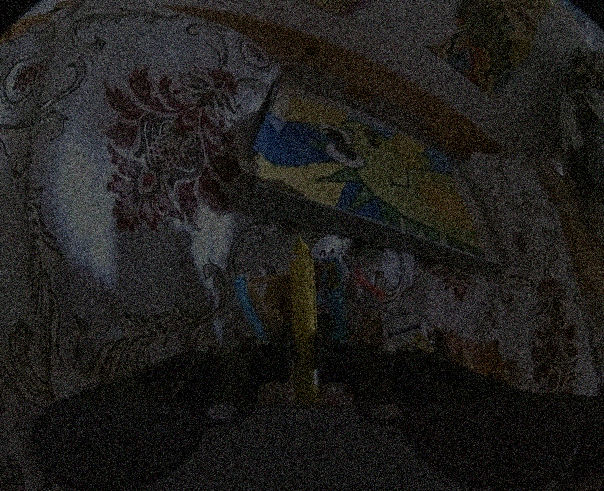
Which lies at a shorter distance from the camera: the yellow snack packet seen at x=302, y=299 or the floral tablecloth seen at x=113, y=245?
the yellow snack packet
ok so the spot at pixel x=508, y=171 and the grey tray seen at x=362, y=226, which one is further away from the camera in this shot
the spot at pixel x=508, y=171
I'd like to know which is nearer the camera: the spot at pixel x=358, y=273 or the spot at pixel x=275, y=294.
the spot at pixel x=275, y=294
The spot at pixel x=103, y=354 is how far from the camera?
117 millimetres
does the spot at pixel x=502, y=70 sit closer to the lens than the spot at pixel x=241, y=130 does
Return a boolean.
false
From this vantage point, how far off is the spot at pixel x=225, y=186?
243 millimetres
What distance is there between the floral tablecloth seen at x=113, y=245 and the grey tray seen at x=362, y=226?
207 millimetres
